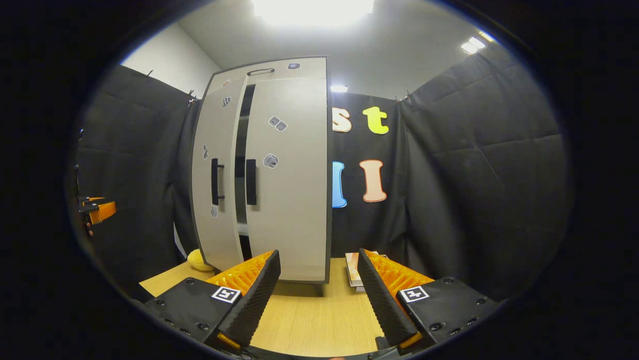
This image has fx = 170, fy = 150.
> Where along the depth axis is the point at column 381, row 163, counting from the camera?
around 106.2 cm
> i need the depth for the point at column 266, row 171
around 44.3 cm
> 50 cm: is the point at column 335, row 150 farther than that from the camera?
yes
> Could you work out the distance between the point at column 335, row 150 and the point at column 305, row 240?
around 72.0 cm
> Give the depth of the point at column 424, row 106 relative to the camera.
around 84.3 cm
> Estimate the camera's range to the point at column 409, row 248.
around 90.3 cm
